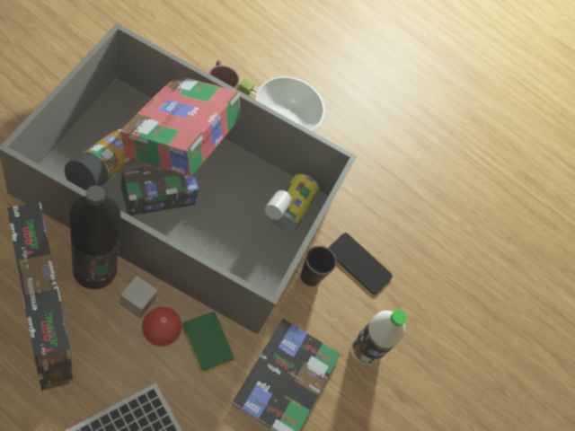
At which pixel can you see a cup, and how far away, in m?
[319, 263], 1.562 m

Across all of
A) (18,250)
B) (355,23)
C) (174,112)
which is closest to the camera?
(18,250)

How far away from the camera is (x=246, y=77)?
5.908 feet

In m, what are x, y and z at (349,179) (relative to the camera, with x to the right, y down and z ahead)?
(0.148, -0.087, 1.725)

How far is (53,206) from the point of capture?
1451mm

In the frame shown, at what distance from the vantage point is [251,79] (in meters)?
1.801

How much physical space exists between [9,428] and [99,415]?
0.156 metres

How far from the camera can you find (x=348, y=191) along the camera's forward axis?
1707 millimetres

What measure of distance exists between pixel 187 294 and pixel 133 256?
0.441 ft

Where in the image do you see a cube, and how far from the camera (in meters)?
(138, 296), 1.407 meters

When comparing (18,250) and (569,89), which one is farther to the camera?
(569,89)

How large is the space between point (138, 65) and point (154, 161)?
29.9cm

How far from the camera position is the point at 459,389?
5.017 ft

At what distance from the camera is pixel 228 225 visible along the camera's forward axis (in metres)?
1.584

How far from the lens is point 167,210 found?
1.567 meters

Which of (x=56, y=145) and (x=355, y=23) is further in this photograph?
(x=355, y=23)

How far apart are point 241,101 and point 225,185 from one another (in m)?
0.195

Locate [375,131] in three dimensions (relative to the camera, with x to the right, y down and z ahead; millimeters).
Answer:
(221, -212, 1814)

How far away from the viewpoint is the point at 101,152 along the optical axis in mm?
1437
